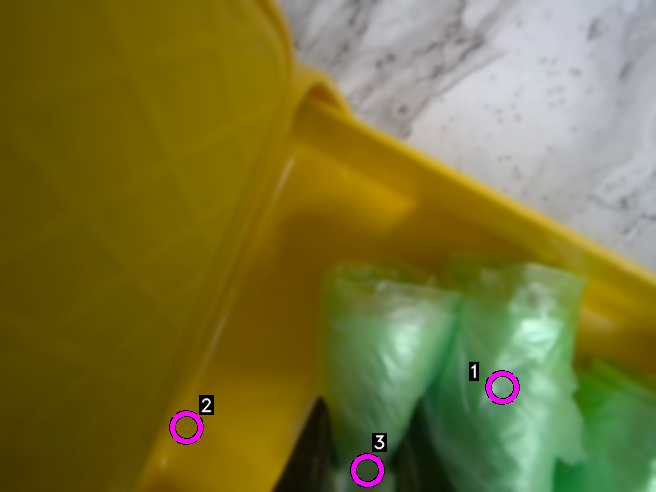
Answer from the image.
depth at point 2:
15 cm
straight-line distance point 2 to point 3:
12 cm
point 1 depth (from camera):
6 cm
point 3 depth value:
7 cm
